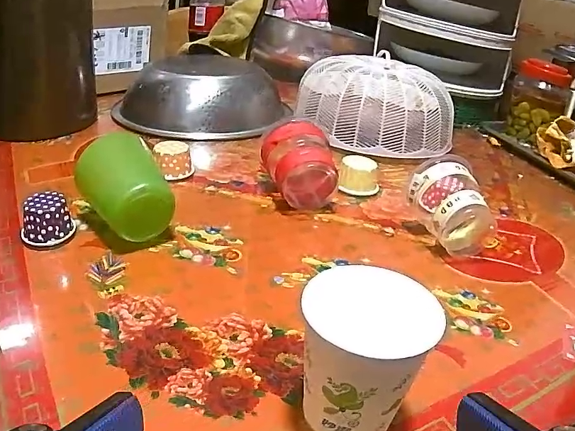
### To push the green cup off the nearer of the photo's left and right edges, which side of it do I poke, right or left?
A. left
B. right
B

### Which side of the dark jug, right or left from the camera's view, is farther from the green cup for a hand to reach in?
A. left
B. right
A

### Is a small cleared corner of the counter enough for the dark jug if it's enough for the green cup?
A. no
B. yes
A

### Shooting from very close at one fixed distance, which of the green cup or the dark jug would need fewer photos stitched together to cover all of it?
A. the green cup
B. the dark jug
A

### Would the dark jug get closer to the centre if the camera's view shifted right?
A. no
B. yes
A

